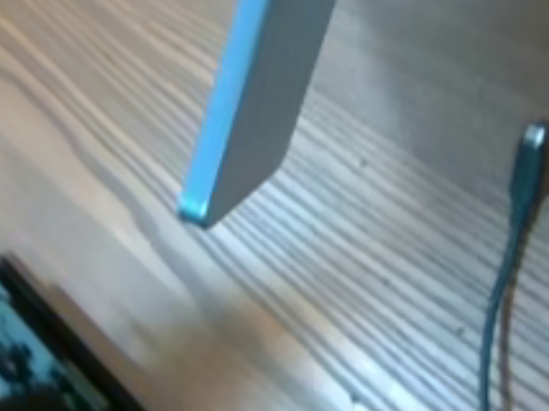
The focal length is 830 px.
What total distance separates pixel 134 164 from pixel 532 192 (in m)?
0.25

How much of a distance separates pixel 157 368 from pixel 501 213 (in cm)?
25.2

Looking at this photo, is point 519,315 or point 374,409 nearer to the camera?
point 519,315

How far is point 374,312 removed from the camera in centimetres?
37.8

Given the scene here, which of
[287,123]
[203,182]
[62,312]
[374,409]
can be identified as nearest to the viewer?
[203,182]

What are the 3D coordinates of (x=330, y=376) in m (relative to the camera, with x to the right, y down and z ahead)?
(0.027, 0.080, 0.403)

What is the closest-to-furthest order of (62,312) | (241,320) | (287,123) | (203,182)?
(203,182), (287,123), (241,320), (62,312)

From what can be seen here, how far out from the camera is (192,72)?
445 millimetres

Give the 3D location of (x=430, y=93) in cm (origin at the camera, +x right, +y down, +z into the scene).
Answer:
(6.5, -4.7, 34.2)

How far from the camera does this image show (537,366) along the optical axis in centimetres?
32.5

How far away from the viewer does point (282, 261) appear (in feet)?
1.36

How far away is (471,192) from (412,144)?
3.4 centimetres

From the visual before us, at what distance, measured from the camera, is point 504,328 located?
33.2 centimetres

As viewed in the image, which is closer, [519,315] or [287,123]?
[287,123]

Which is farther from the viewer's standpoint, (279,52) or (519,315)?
(519,315)

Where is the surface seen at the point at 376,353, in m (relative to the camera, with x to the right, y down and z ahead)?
(0.047, 0.066, 0.381)

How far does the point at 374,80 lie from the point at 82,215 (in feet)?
0.81

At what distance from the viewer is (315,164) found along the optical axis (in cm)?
39.1

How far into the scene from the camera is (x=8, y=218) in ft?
1.98

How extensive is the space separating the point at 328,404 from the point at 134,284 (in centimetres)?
15.4

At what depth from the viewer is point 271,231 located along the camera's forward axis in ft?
1.37

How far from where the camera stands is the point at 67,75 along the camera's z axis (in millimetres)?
529

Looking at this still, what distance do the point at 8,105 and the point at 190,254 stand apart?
0.21m
